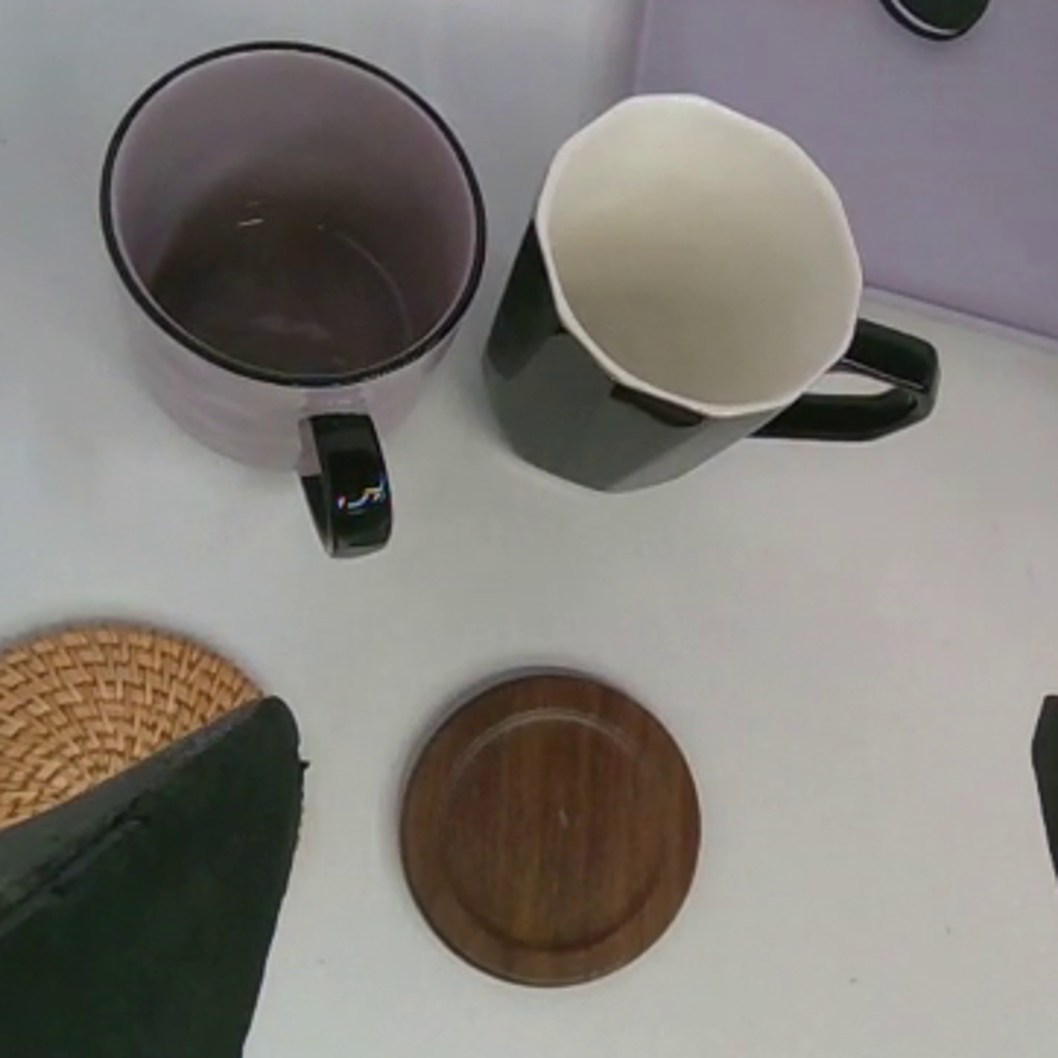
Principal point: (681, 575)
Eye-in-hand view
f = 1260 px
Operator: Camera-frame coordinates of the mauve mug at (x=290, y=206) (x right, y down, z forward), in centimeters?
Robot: -11.4, -10.8, 36.5
